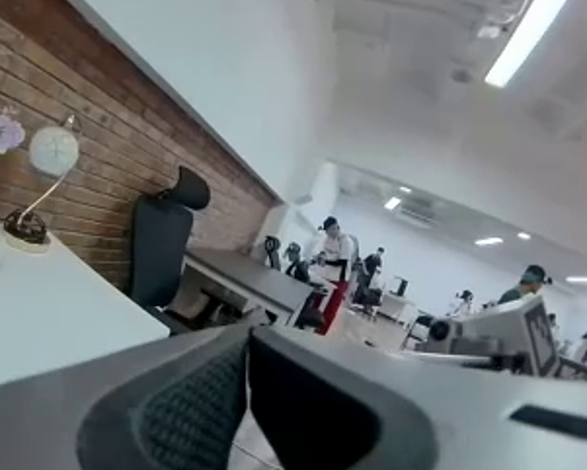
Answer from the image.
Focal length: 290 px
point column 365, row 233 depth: 6.40 metres
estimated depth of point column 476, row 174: 3.04 metres
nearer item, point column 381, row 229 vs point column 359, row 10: Point column 359, row 10
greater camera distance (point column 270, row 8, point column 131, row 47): Point column 270, row 8
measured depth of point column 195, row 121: 1.32 metres
